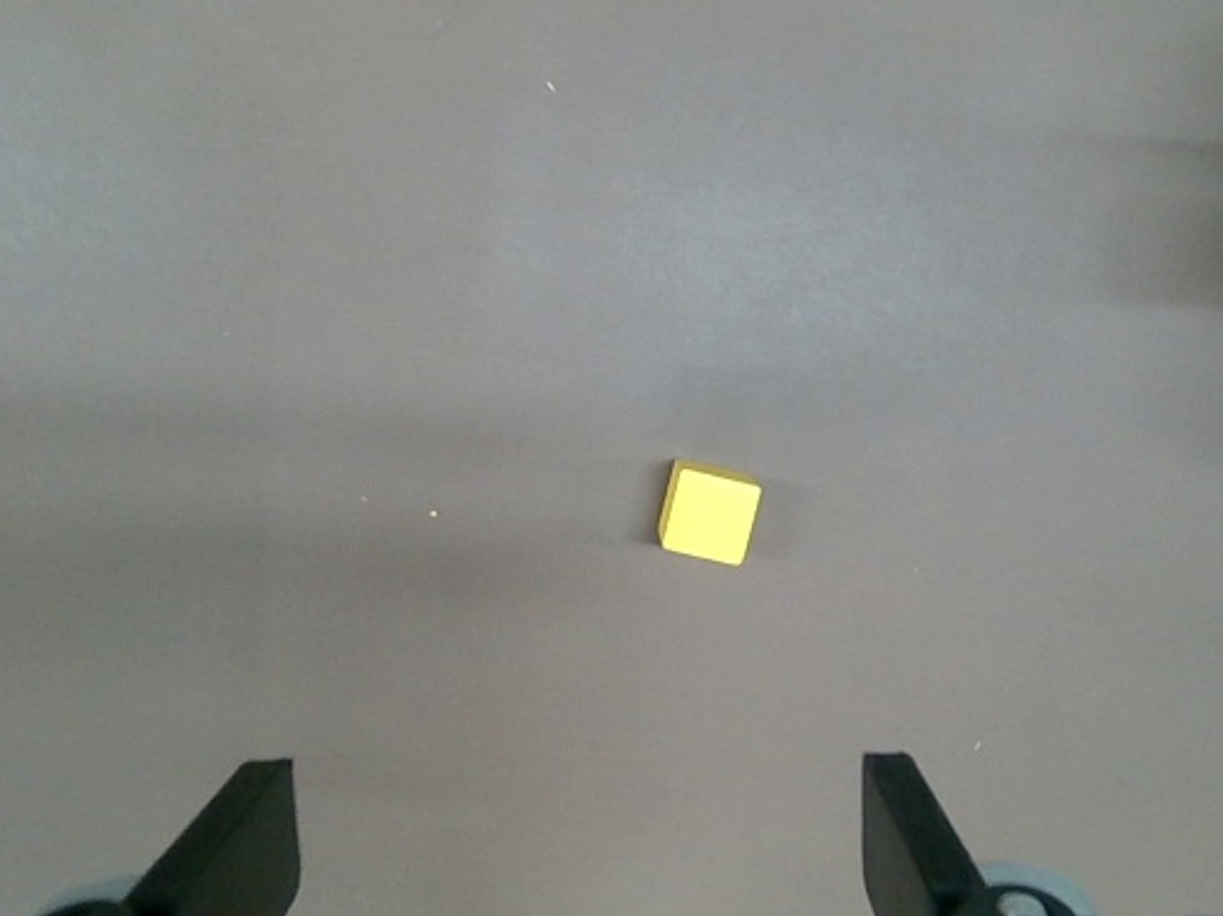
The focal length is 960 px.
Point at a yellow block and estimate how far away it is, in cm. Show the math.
Position in the image: (713, 505)
Edge pixels: (697, 557), (720, 468)
Span in pixels = √((720 − 697)² + (557 − 468)²) = 92 px
Physical span ≈ 5.5 cm
Depth = focal length × physical span / span in pixels = 960 × 5.5 / 92 = 57.4 cm
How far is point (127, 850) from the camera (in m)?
0.629
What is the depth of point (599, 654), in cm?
62.4
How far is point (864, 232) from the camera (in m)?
0.598
